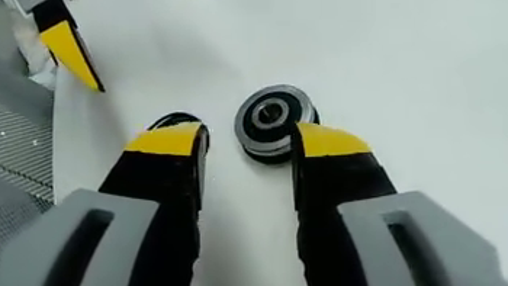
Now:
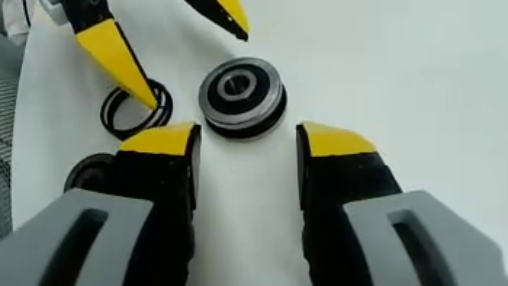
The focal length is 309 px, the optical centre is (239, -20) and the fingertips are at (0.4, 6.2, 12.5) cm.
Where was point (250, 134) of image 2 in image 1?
[285, 159]
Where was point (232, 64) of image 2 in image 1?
[264, 93]
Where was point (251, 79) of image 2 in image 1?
[284, 106]
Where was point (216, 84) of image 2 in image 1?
[251, 114]
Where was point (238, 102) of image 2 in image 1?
[273, 130]
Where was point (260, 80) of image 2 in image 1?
[292, 107]
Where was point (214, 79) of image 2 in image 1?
[247, 109]
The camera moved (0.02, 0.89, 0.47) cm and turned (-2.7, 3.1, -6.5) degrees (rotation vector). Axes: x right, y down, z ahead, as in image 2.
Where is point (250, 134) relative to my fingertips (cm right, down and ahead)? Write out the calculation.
Match in image 1: (285, 159)
Lens distortion: too large to triangulate
Depth by eye ≈ 13.3 cm
Right of the camera ≈ 0.5 cm
Down from the camera ≈ 7.3 cm
Offset = (right, down, depth) − fingertips = (0.5, 7.3, 13.3) − (0.4, 6.2, 12.5) = (0.1, 1.1, 0.8) cm
Would the fingertips close on that exact spot? maybe
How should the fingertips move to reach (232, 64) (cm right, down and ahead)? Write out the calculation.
Match in image 1: (264, 93)
Lens distortion: too large to triangulate
Depth by eye ≈ 15.6 cm
Right of the camera ≈ -0.3 cm
Down from the camera ≈ 4.4 cm
Offset = (right, down, depth) − fingertips = (-0.3, 4.4, 15.6) − (0.4, 6.2, 12.5) = (-0.7, -1.8, 3.1) cm
Would the fingertips close on that exact spot? no
